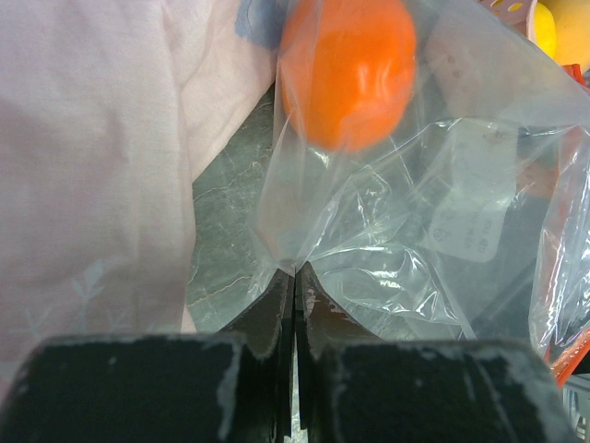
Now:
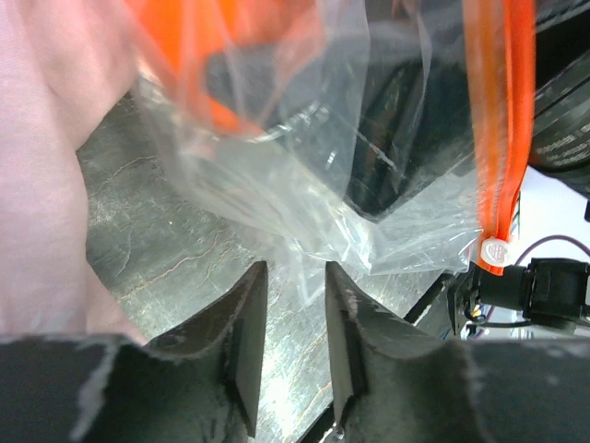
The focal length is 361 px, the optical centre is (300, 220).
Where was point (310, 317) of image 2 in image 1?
hidden
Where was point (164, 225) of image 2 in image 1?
[227, 246]
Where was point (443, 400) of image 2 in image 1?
on the gripper
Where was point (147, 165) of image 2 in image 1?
[219, 195]
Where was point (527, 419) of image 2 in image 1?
on the gripper
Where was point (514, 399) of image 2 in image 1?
on the gripper
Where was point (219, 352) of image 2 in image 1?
on the gripper
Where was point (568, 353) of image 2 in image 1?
on the gripper
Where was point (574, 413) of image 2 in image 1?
on the gripper
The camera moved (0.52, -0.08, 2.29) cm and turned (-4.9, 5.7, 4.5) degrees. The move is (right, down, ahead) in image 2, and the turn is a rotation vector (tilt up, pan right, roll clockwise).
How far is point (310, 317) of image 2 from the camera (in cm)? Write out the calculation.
In image 1: hidden, so can't triangulate
Depth ≈ 24.9 cm
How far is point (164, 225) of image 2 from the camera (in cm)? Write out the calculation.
In image 1: (227, 246)
Lens distortion: small
Corrected for the turn = (227, 246) rotated by (4.9, -5.7, -4.5) degrees = (190, 223)
Parallax in x = 190 − 164 = 26 px
Pixels from centre = 190 − 300 = -110 px
Depth = (focal length × move right − pixels from centre × move ahead) ÷ parallax = (361 × 0.52 − (-110) × 2.29) ÷ 26 = (187.72 − (-251.9)) ÷ 26 = 439.62 ÷ 26 = 16.9 cm
